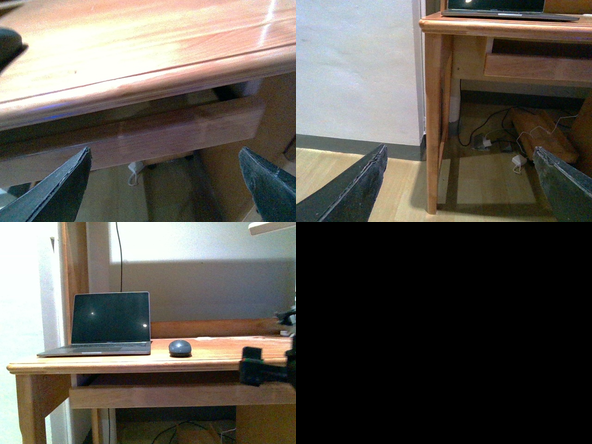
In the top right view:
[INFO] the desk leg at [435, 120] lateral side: Left
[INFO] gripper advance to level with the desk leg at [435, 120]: 36.0 cm
